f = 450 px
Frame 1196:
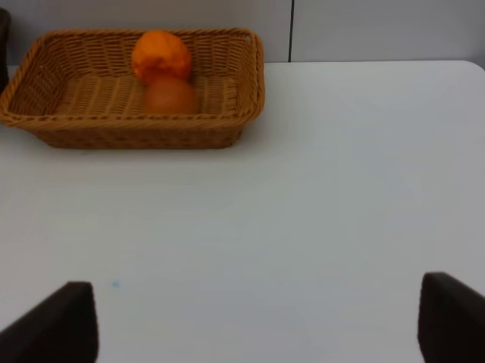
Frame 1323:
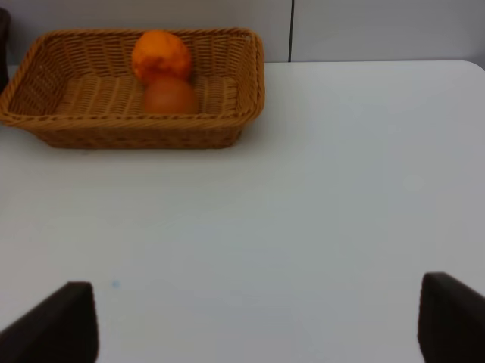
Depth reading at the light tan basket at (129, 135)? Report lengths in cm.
about 51.7 centimetres

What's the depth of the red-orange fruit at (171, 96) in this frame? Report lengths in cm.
about 53.1 centimetres

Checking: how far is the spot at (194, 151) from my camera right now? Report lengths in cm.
about 55.3 centimetres

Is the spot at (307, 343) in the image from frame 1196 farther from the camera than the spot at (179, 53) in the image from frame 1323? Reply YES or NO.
NO

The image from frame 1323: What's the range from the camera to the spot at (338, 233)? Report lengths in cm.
about 46.3 centimetres

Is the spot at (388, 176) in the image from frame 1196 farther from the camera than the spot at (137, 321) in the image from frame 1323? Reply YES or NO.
YES

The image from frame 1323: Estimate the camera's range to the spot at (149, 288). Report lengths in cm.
about 42.5 centimetres

